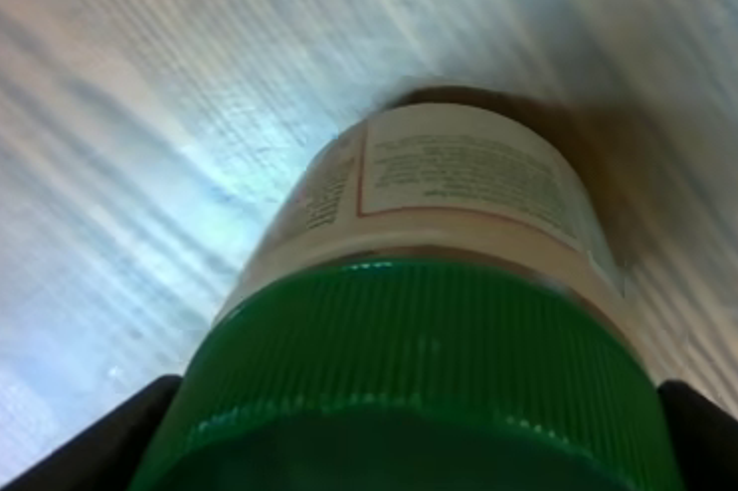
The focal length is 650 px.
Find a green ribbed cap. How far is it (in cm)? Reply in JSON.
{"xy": [378, 348], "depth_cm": 6.5}
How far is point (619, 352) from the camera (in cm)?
7.8
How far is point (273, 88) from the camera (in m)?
0.149
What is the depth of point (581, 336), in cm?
7.4
